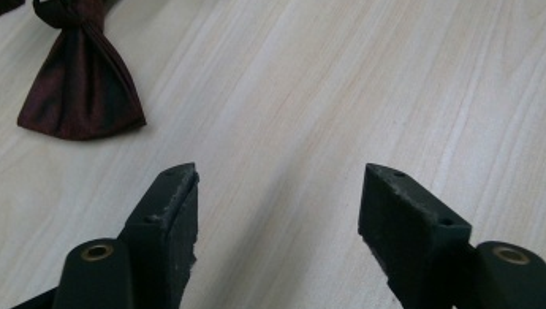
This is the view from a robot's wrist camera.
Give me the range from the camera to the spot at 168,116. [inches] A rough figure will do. 6 inches.
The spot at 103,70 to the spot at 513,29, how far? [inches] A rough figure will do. 8 inches.
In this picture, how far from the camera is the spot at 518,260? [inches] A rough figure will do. 3 inches.
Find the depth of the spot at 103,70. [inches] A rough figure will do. 6 inches.
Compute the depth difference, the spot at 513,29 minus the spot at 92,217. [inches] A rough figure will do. 2 inches.
